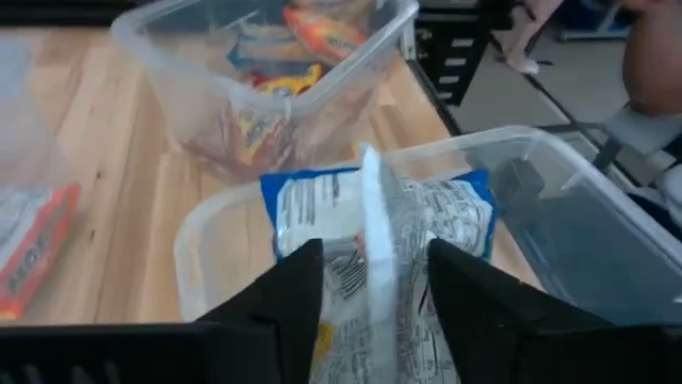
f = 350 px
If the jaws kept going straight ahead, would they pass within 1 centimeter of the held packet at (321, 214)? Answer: No.
